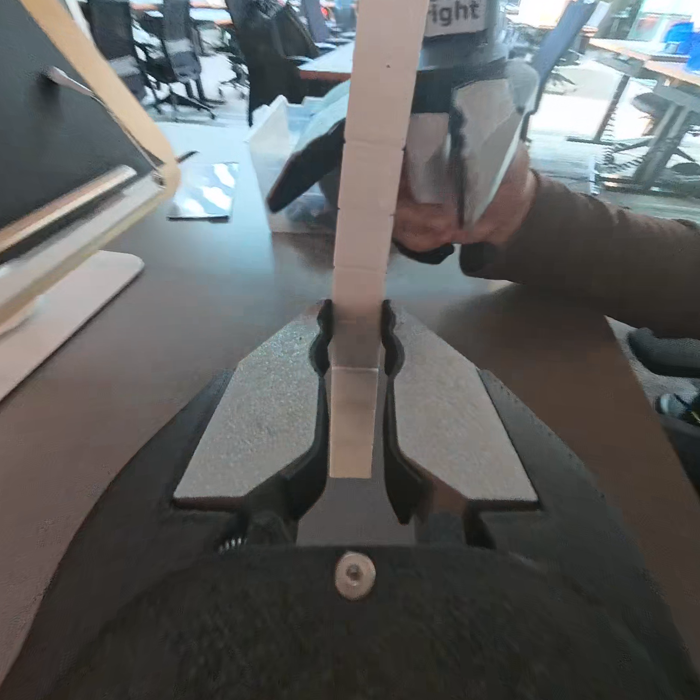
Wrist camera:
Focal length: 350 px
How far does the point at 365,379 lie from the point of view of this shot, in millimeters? Around 145 mm.
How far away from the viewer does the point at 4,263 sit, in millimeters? Roughly 200 mm from the viewpoint.
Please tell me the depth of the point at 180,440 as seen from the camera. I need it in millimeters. I'd estimate 77 mm.
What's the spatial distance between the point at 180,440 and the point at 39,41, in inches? roughly 13.8 in
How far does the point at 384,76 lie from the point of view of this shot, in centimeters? About 9.9 cm from the camera.
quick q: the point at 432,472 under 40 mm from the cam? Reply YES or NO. NO
